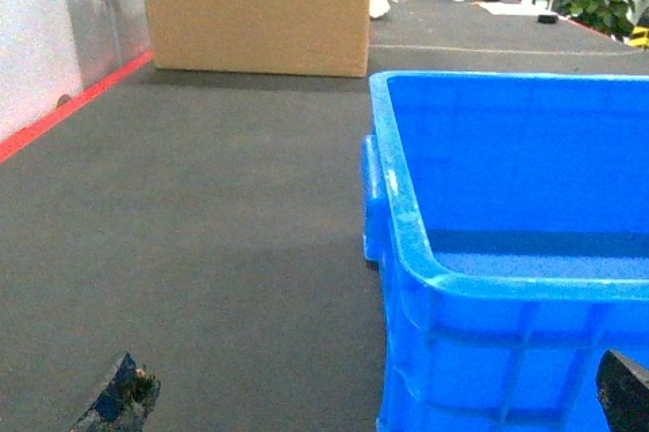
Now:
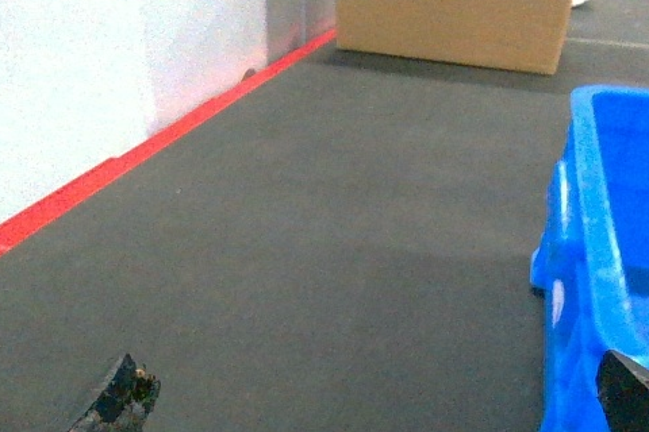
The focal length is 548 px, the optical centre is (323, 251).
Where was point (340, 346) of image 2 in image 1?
[190, 349]
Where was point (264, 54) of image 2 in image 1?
[78, 80]
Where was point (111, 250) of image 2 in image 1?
out of view
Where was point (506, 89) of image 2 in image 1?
[324, 93]
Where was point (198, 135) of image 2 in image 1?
[10, 167]
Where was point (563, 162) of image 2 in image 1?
[368, 136]
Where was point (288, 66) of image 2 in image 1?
[105, 90]
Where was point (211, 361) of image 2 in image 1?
[51, 391]
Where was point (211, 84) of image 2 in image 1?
[19, 114]
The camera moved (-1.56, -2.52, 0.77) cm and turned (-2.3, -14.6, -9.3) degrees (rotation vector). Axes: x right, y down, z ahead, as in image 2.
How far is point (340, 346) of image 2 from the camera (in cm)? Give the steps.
Match in image 1: (190, 349)
Lens distortion: small
Corrected for the turn = (190, 349) rotated by (2.3, 14.6, 9.3) degrees = (320, 313)
Parallax in y = 313 - 346 = -33 px
Pixels from centre = 313 - 251 = 62 px
Depth = (focal length * move down - pixels from centre * move ahead) / parallax = (548 * (-2.52) - 62 * 0.77) / (-33) = (-1380.96 - 47.74) / (-33) = -1428.7 / (-33) = 43.3 cm
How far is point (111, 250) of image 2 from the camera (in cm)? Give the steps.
Match in image 1: out of view, so can't triangulate
Depth by eye ~ 55.4 cm
